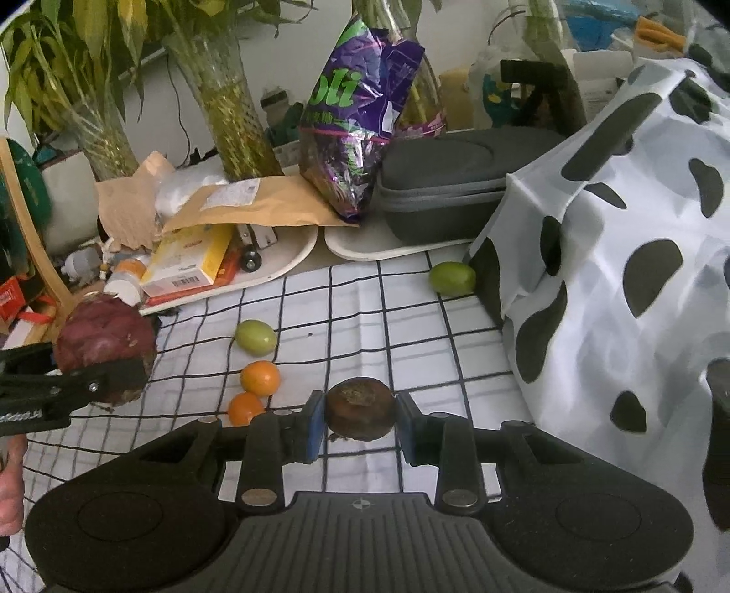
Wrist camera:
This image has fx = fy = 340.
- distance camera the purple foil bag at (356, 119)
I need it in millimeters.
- roughly 300 millimeters
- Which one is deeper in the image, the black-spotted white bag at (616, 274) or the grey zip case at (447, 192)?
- the grey zip case
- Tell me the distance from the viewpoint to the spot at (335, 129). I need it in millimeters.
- roughly 304 millimeters
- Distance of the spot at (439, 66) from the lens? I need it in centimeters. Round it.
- roughly 70 centimeters
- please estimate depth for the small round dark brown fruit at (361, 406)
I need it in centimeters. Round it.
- roughly 13 centimeters
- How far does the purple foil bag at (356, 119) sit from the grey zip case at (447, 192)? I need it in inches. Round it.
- roughly 5 inches
